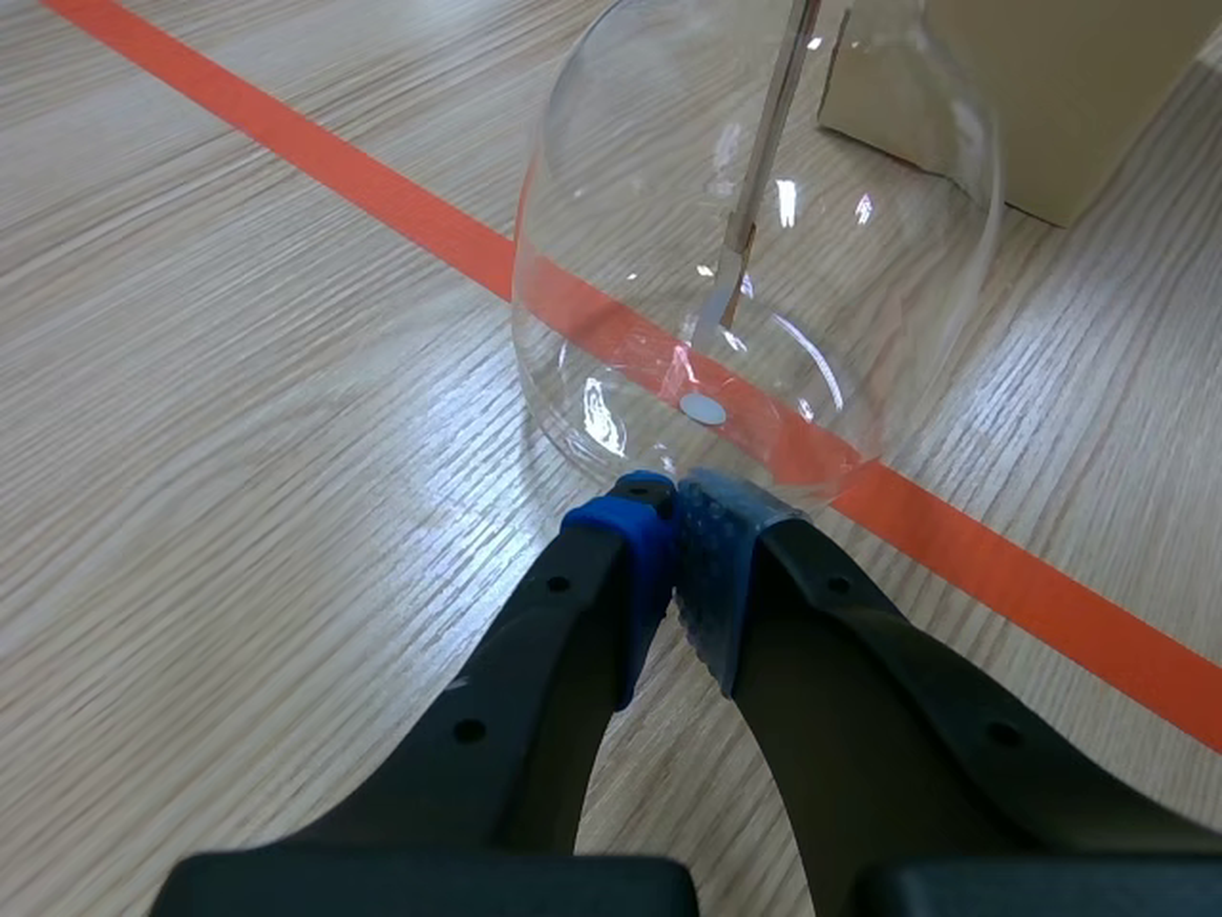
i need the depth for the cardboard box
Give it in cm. I'd say 22.3cm.
